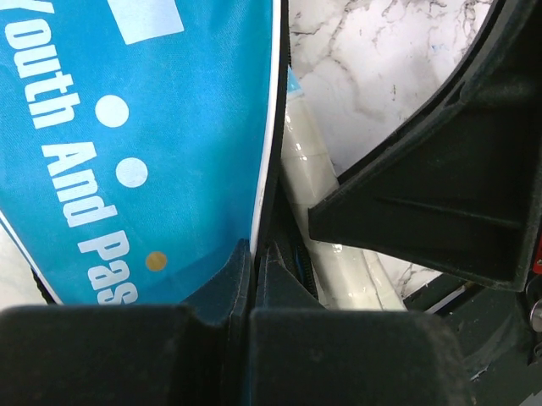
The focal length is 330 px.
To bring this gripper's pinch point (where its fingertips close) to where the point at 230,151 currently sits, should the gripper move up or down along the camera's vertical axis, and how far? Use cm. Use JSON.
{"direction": "up", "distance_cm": 4.1}

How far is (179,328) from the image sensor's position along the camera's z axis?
0.123 ft

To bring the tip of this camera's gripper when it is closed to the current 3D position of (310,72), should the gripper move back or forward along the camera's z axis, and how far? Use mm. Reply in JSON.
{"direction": "forward", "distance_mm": 45}

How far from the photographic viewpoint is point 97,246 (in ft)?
0.426

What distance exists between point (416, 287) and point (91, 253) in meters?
0.212

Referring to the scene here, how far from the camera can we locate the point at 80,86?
0.121 m

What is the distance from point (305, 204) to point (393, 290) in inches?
2.76

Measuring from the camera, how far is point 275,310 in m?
0.034

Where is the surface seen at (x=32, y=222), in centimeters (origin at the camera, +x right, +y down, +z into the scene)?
(-9.1, 0.6, 12.4)

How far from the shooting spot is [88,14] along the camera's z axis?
11.9 centimetres

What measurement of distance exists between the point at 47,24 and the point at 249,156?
0.085m

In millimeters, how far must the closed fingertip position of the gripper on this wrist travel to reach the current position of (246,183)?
31

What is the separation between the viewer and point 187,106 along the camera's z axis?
132 millimetres

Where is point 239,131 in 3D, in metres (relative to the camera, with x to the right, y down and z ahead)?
(-0.014, -0.031, 0.135)

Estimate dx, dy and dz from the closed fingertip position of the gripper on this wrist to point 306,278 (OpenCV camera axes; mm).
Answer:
(24, 20, 29)

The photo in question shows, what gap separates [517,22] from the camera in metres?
0.080

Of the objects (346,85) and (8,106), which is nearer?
(8,106)

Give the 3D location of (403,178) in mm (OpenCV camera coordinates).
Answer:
(48, -10, 121)

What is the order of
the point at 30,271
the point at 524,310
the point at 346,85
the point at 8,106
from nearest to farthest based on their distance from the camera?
the point at 8,106
the point at 30,271
the point at 346,85
the point at 524,310

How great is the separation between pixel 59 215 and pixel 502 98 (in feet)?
0.500

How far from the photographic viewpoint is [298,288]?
0.301 feet

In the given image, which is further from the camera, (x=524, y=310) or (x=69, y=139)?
(x=524, y=310)

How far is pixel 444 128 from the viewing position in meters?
0.106

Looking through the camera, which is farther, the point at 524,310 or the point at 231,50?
the point at 524,310

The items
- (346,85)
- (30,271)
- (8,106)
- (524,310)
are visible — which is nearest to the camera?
(8,106)

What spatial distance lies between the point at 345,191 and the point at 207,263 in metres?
0.066

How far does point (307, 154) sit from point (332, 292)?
0.073 meters
